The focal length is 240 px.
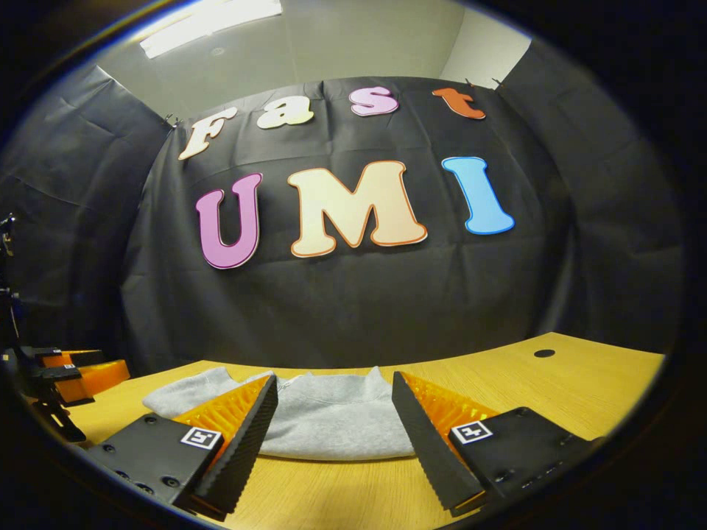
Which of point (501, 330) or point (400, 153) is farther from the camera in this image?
point (400, 153)

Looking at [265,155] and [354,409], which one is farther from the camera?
[265,155]

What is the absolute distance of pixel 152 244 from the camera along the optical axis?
2.171ft

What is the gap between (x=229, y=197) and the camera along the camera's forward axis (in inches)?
27.36

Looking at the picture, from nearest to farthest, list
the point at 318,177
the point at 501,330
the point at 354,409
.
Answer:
the point at 354,409
the point at 501,330
the point at 318,177

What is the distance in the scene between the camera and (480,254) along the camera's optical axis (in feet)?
2.010

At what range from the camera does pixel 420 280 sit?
2.025ft

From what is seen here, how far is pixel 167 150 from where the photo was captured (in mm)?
687

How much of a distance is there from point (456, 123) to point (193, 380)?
126.6cm

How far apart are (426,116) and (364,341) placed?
0.953m

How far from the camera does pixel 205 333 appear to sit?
0.659 metres

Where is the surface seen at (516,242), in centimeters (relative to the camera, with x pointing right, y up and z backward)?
(51.1, 8.2, -60.3)

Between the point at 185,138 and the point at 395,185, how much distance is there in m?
0.965

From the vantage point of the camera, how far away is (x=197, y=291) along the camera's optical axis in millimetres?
669

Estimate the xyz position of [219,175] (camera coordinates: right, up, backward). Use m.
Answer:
(-0.478, 0.376, -0.700)

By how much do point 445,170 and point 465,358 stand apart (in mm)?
647

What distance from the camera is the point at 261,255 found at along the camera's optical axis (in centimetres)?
66.3

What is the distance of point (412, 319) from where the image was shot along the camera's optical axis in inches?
23.82

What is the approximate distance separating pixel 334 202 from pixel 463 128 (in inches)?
25.35

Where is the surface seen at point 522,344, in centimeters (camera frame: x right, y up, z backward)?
(50.3, -25.5, -51.8)

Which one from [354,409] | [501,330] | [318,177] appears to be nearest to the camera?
[354,409]

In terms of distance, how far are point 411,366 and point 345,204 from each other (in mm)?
544

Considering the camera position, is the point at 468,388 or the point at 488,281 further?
the point at 488,281
